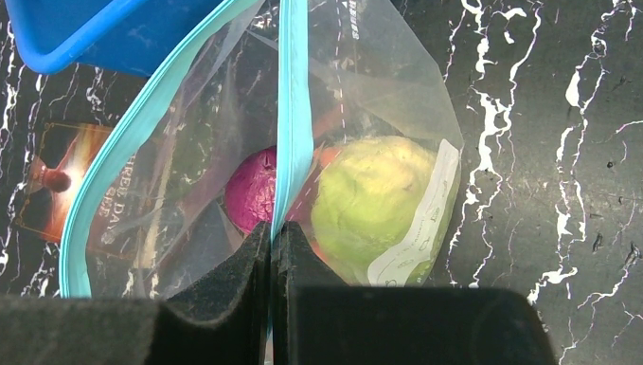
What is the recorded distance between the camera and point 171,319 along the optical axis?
0.040m

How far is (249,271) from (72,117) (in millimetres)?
505

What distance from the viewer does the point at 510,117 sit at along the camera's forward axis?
33.1 centimetres

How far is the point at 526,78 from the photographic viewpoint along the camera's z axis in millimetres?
330

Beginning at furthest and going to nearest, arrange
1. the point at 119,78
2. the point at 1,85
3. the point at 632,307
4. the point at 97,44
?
the point at 1,85 > the point at 119,78 > the point at 97,44 > the point at 632,307

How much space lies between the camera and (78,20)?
0.413 metres

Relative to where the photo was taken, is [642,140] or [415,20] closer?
[642,140]

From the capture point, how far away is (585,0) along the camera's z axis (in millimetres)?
322

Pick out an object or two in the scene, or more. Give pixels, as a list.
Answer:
- purple onion (253, 191)
- green cabbage (367, 200)

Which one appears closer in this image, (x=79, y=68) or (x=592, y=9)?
(x=592, y=9)

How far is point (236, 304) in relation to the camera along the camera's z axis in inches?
2.81

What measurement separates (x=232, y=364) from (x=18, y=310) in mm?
38

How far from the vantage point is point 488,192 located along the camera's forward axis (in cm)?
33.1

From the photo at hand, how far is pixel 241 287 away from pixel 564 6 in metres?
0.354

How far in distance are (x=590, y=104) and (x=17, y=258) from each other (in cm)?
64.0

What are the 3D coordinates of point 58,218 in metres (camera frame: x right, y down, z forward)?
(-0.315, 0.043, 0.470)

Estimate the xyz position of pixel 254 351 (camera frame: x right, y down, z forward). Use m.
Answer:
(-0.016, 0.039, 0.095)

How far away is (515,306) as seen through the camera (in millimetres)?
35
